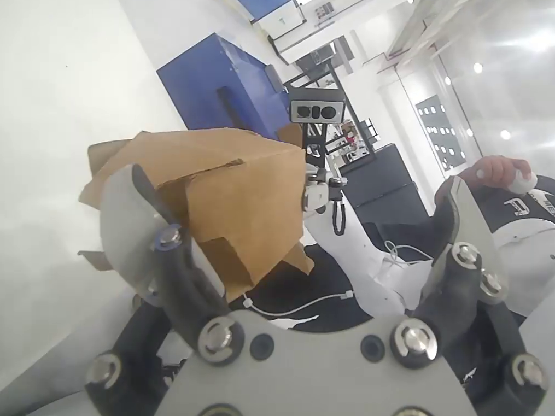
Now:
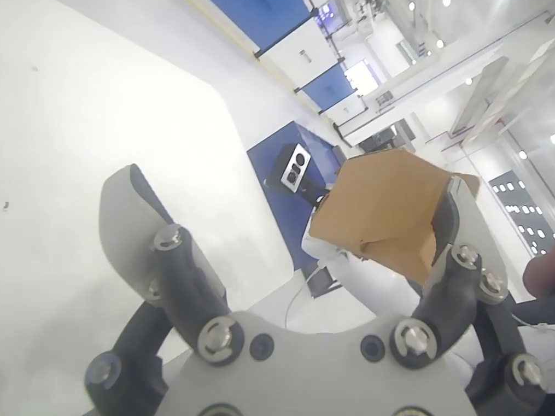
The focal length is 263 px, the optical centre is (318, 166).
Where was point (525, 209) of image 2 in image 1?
[442, 131]
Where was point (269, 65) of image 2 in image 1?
out of view
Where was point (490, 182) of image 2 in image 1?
[416, 105]
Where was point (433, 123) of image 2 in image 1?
[371, 43]
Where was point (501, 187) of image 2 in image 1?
[425, 110]
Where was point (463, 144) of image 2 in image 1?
[398, 67]
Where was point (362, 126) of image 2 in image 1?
[299, 41]
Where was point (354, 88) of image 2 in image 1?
out of view
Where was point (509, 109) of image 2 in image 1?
[443, 34]
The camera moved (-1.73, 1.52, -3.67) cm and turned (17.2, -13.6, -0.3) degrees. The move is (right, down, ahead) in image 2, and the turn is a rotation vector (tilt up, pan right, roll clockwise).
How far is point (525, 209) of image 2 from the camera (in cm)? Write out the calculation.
In image 1: (442, 131)
Lens distortion: too large to triangulate
Depth by eye ≈ 643.1 cm
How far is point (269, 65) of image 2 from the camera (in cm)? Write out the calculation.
In image 1: out of view, so can't triangulate
Depth by eye ≈ 419.8 cm
